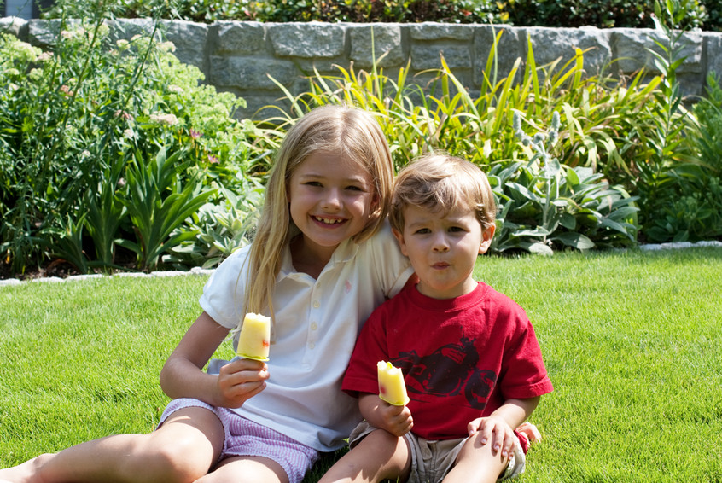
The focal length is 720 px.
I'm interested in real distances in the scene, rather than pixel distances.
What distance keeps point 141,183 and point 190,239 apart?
1.70 ft

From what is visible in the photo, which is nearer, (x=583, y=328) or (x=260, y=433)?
(x=260, y=433)

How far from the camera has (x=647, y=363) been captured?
2.87 meters

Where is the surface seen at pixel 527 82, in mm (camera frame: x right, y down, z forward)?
(1405, -1340, 6094)

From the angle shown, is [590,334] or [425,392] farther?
[590,334]

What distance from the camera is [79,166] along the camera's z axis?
15.1 feet

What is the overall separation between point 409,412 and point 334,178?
75 centimetres

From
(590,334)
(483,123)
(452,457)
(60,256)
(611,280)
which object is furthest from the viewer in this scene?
(483,123)

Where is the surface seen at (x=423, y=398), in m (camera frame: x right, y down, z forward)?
(0.19, 0.47, 2.15)

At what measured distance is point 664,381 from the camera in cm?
270

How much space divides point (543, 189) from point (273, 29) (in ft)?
10.1

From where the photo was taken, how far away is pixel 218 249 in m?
4.81

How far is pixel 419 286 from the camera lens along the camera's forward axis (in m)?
2.30

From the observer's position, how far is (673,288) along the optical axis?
12.7ft

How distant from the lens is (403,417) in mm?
1971

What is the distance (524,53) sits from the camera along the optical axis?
277 inches

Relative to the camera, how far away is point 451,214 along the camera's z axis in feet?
7.02

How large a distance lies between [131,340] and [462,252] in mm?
1847

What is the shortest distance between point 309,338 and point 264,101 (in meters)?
4.94

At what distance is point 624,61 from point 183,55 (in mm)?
4285

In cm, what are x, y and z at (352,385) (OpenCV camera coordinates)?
(-2, 43, 216)

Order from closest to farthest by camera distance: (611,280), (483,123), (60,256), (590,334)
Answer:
(590,334) < (611,280) < (60,256) < (483,123)

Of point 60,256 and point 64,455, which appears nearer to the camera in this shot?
point 64,455
